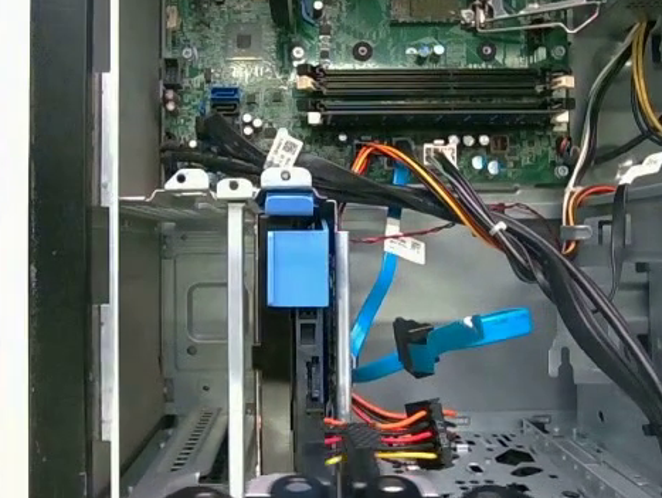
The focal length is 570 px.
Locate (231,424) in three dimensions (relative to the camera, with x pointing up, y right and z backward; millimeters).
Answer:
(-61, -35, -196)

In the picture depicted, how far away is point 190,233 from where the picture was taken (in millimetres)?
344

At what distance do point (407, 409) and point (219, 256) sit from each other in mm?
170

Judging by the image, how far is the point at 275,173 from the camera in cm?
19.2

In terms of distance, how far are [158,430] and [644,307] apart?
29.9 cm

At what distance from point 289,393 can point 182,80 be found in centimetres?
21.0

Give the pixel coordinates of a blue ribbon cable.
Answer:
(458,339)

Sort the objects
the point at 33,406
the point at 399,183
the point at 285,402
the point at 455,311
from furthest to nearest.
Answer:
the point at 455,311 > the point at 399,183 > the point at 285,402 > the point at 33,406

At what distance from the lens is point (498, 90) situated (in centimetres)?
33.3

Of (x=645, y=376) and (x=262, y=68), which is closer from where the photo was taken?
(x=645, y=376)

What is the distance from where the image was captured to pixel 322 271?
0.638 ft

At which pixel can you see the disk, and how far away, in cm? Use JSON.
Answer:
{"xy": [305, 376], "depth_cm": 19.8}

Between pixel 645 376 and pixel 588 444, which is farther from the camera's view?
pixel 588 444

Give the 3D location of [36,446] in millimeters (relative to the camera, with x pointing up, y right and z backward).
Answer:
(-62, -93, -172)

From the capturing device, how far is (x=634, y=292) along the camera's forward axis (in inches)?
13.87

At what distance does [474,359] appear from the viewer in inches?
14.08

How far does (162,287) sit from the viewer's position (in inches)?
13.48

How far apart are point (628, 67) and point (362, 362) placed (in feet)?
0.799

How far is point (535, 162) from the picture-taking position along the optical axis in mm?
342
